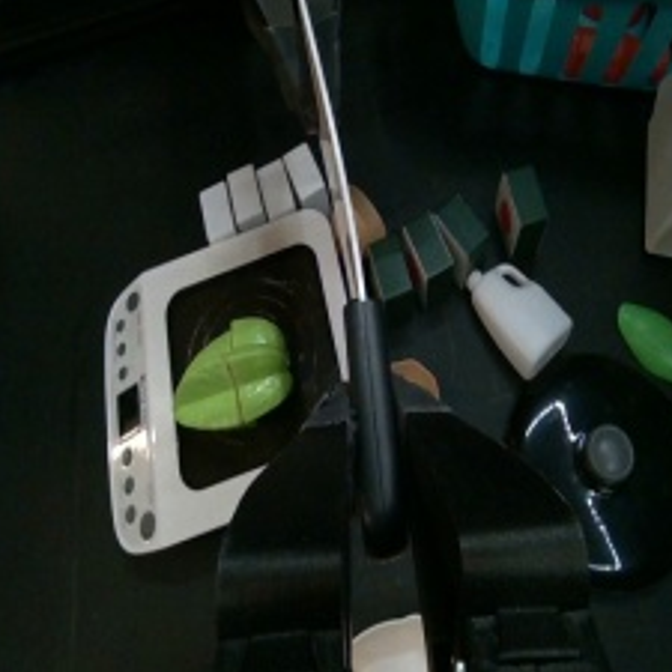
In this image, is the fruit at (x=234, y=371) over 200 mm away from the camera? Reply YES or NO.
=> YES
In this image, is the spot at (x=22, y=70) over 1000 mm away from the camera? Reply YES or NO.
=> NO
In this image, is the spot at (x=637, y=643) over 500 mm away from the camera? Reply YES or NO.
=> NO
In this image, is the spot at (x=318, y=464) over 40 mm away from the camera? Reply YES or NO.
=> YES
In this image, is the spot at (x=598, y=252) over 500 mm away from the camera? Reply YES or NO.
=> NO
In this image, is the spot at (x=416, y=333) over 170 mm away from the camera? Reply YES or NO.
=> YES
